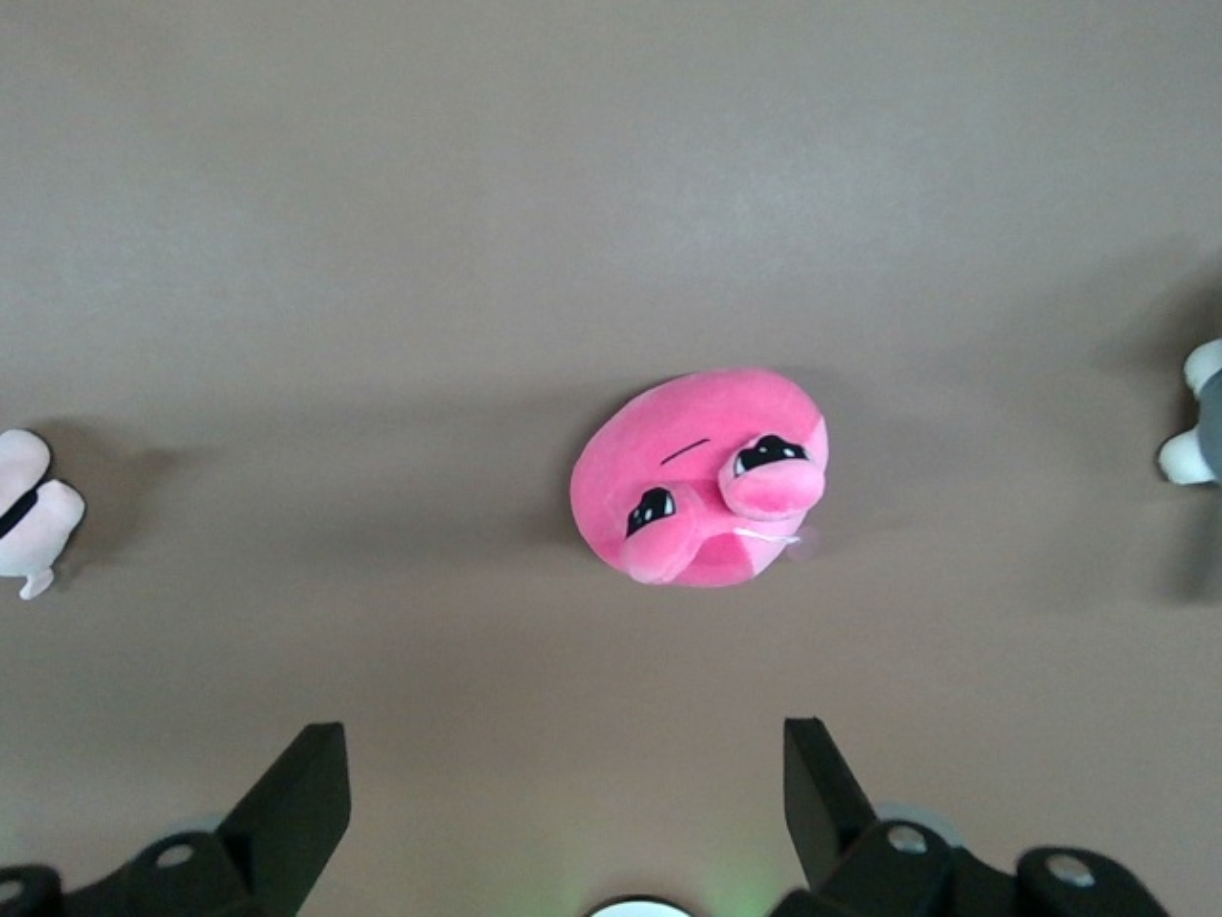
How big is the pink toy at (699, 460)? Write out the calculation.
Actual size: about 14.4 cm
Opposite edges: (699, 373), (699, 585)
Size in pixels = 585 - 373 = 212 px
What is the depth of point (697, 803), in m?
0.673
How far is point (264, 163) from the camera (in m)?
0.570
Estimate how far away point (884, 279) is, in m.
0.562
